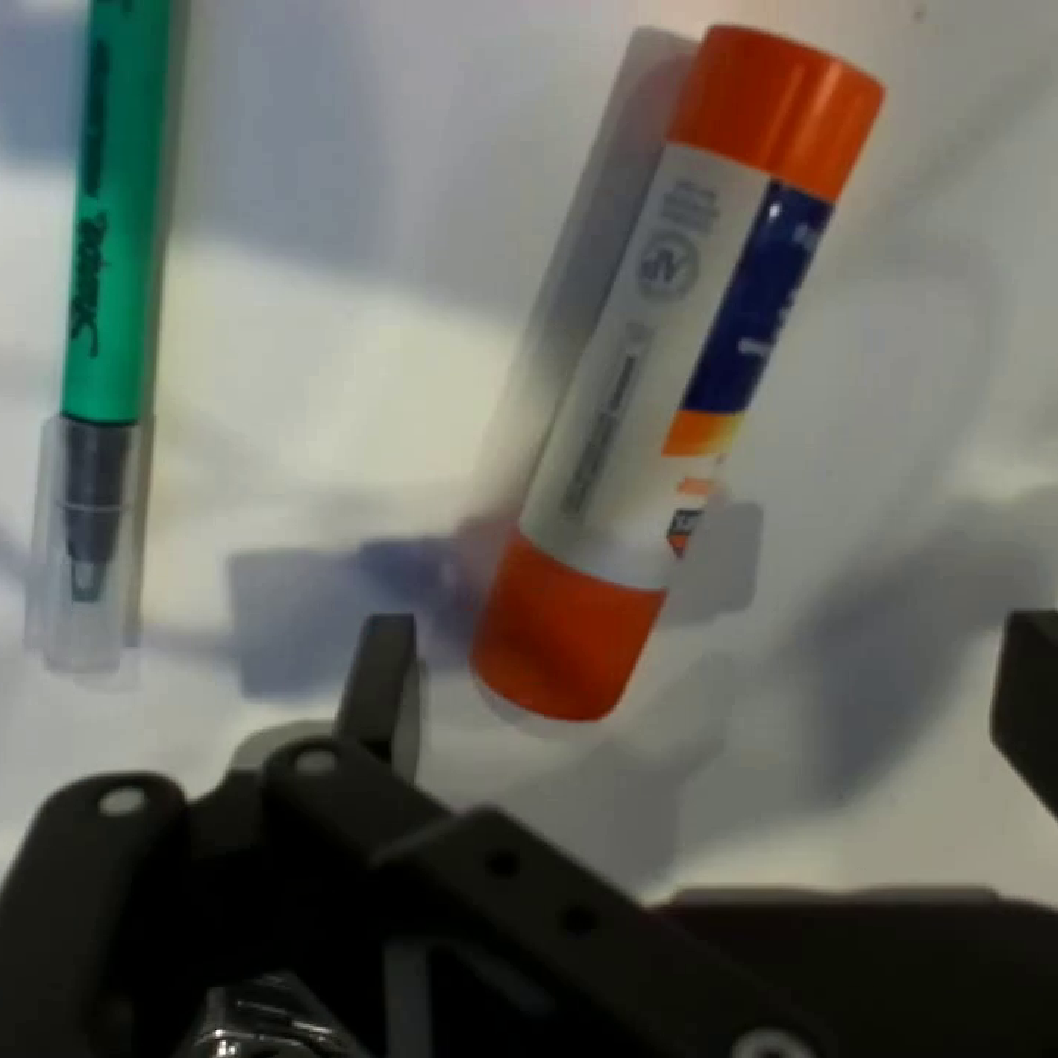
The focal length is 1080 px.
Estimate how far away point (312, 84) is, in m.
0.151
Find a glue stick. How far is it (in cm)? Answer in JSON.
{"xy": [651, 353], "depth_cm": 15.2}
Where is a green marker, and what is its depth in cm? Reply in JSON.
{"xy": [115, 237], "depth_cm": 14.3}
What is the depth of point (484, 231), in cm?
16.4
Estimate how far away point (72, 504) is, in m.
0.158
